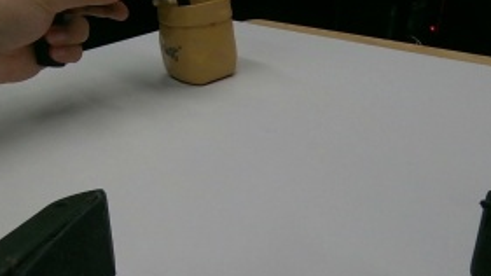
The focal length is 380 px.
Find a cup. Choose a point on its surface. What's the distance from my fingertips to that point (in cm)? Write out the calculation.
Where the fingertips would meet: pixel (288, 210), depth ~ 11.2 cm
Cup: pixel (194, 25), depth ~ 35.5 cm
Ahead = object depth - fingertip depth = 35.5 - 11.2 = 24.3 cm
Right of the fingertips ~ -6.8 cm
Down from the fingertips ~ -15.9 cm
Total distance = sqrt(ahead**2 + right**2 + down**2) = sqrt(24.3**2 + (-6.8)**2 + (-15.9)**2) = 29.8 cm
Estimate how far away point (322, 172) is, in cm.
24.4
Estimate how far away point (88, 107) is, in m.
0.358
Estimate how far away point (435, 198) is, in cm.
21.4
